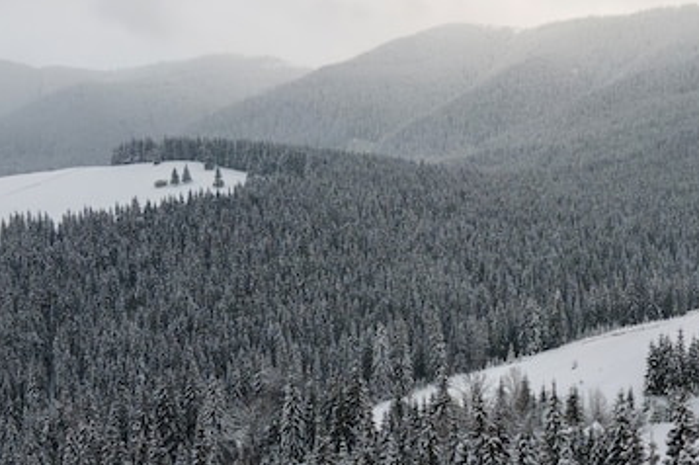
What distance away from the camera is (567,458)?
41423mm

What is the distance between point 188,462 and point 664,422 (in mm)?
48042

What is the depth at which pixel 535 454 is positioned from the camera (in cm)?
4320

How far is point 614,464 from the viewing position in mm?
43491

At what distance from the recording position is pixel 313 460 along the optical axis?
5209cm

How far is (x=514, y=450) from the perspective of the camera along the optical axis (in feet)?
150

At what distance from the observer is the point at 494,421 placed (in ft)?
164

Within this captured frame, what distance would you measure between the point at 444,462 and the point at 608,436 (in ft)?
44.6

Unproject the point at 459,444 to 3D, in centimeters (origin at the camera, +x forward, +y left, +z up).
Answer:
(5258, -789, -1522)

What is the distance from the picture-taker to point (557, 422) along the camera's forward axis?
50151mm

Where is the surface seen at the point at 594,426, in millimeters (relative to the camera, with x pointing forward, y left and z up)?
(59282, -20084, -15992)

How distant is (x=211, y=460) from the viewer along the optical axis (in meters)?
76.0

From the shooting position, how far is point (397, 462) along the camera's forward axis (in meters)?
52.9

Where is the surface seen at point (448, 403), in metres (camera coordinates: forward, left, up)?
(77.60, -10.36, -18.03)
